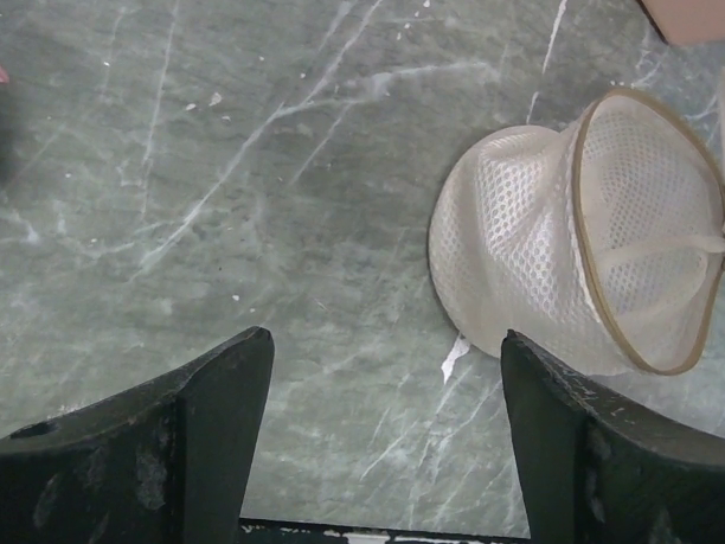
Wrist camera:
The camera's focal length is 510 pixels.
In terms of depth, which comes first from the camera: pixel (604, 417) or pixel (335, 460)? pixel (604, 417)
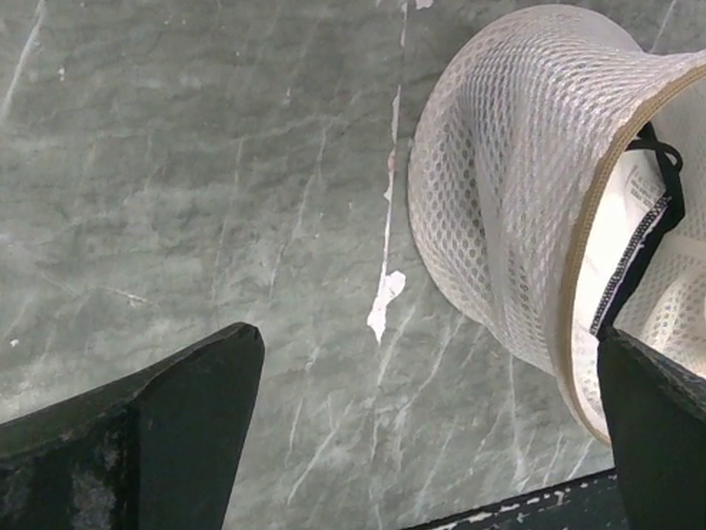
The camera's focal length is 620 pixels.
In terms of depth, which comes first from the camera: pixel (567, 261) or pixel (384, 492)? pixel (567, 261)
